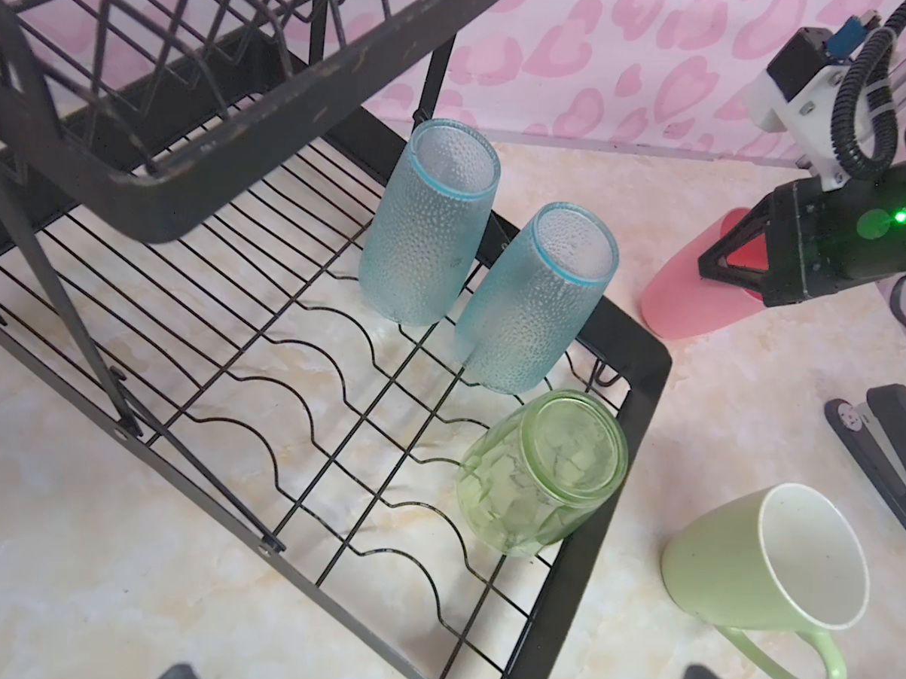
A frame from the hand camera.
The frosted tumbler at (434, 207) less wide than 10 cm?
yes
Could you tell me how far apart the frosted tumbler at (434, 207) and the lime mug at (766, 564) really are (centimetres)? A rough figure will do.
28
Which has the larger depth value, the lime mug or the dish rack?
lime mug
